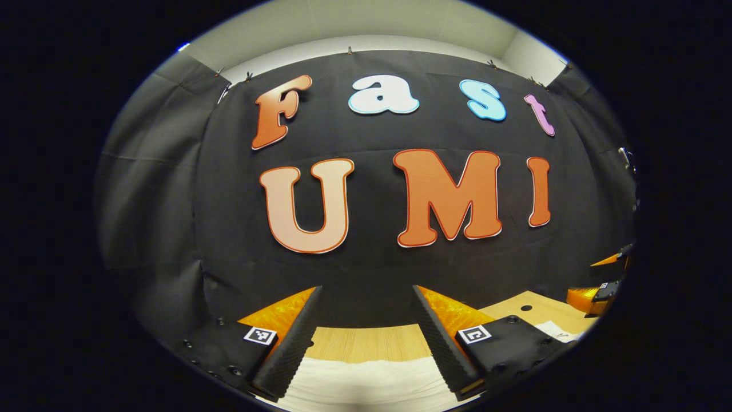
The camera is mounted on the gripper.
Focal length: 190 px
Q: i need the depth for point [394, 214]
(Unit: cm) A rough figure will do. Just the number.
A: 54
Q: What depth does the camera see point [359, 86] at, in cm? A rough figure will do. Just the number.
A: 57
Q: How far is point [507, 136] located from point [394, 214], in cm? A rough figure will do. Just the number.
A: 57
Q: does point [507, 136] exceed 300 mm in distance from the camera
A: yes
